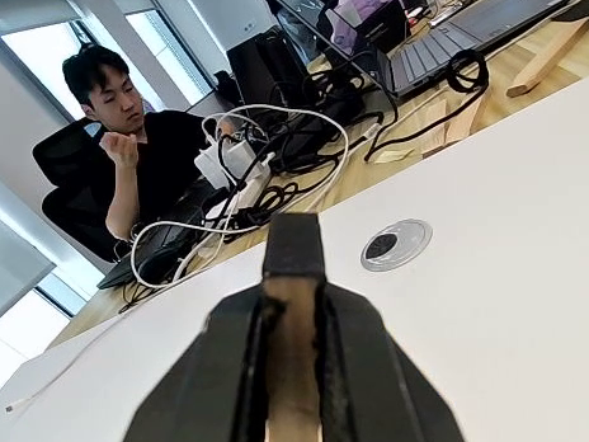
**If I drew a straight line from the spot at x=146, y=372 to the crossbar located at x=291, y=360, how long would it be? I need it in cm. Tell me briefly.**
The distance from the spot at x=146, y=372 to the crossbar located at x=291, y=360 is 34.7 centimetres.

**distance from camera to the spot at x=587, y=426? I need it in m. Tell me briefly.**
From where the picture was taken, the spot at x=587, y=426 is about 0.137 metres away.

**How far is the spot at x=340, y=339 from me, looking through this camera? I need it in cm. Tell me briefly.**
Seen from the camera, the spot at x=340, y=339 lies at a depth of 7.0 centimetres.

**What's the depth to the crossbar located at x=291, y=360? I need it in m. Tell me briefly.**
Seen from the camera, the crossbar located at x=291, y=360 lies at a depth of 0.082 metres.

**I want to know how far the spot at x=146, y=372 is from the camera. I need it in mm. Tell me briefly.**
In this image, the depth of the spot at x=146, y=372 is roughly 371 millimetres.

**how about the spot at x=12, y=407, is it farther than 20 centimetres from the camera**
Yep

